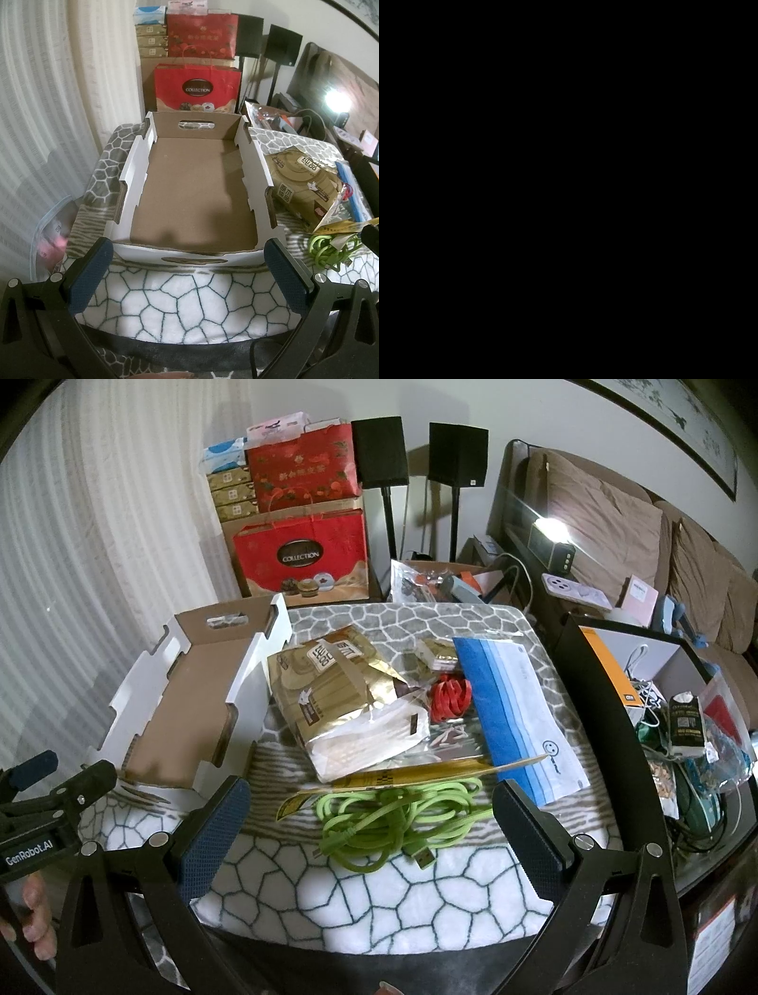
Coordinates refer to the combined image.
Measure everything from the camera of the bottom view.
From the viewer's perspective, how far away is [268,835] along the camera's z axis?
0.204 meters

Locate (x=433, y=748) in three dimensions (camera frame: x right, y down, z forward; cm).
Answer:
(5.0, 4.7, 23.9)

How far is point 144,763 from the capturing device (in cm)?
24.8

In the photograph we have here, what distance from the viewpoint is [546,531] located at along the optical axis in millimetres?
525

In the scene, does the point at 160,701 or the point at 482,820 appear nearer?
the point at 482,820

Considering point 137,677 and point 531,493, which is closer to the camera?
point 137,677

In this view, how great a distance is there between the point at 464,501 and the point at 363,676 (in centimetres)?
110.7

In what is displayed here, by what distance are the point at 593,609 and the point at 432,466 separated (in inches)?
28.26

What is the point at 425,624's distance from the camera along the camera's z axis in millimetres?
380

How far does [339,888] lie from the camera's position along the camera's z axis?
0.175m

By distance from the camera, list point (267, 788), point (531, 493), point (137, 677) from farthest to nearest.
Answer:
point (531, 493), point (137, 677), point (267, 788)

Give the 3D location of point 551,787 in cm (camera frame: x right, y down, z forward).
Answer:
(15.6, 8.2, 20.9)

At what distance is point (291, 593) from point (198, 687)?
0.506 metres

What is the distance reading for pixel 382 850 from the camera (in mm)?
186

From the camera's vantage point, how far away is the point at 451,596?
0.704m

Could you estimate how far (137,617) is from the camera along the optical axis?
0.401 m

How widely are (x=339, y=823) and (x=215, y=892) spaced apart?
0.409ft
